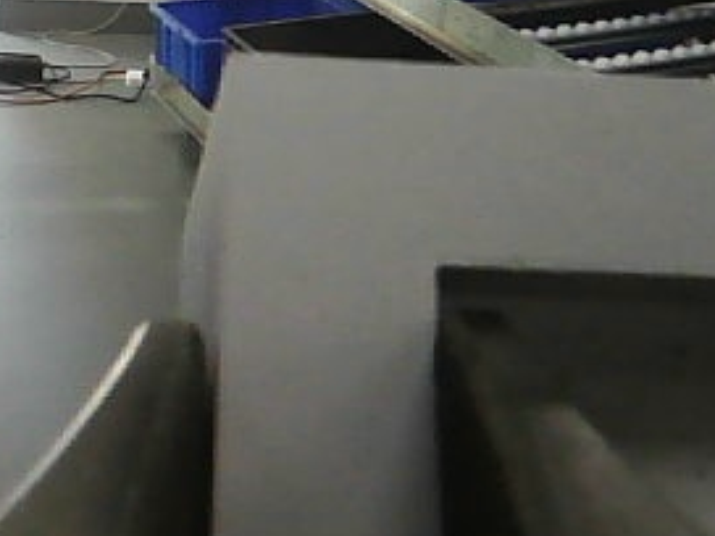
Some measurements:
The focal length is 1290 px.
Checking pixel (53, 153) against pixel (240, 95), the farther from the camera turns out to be pixel (53, 153).
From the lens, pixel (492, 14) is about 6.5 ft away.
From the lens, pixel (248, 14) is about 10.1 ft away.
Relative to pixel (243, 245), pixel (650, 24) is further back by 6.3 ft.
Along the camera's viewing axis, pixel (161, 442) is 0.3 ft out.
